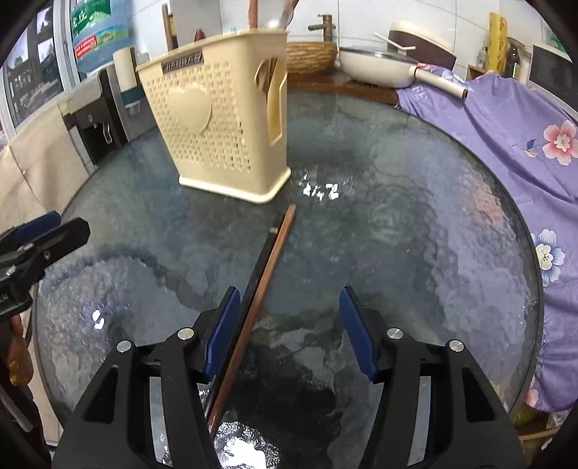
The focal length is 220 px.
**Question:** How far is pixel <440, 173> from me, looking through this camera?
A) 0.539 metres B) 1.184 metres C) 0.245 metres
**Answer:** C) 0.245 metres

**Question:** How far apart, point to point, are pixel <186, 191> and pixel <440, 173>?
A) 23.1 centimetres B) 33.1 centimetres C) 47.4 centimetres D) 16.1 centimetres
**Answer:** B) 33.1 centimetres

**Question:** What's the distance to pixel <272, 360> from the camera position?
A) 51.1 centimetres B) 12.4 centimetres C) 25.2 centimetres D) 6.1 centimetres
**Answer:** B) 12.4 centimetres

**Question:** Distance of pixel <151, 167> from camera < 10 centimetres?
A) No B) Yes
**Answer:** A) No

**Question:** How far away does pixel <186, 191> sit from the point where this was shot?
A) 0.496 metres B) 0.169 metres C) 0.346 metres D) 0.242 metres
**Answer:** D) 0.242 metres

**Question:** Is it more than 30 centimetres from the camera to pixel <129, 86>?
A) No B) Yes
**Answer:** B) Yes

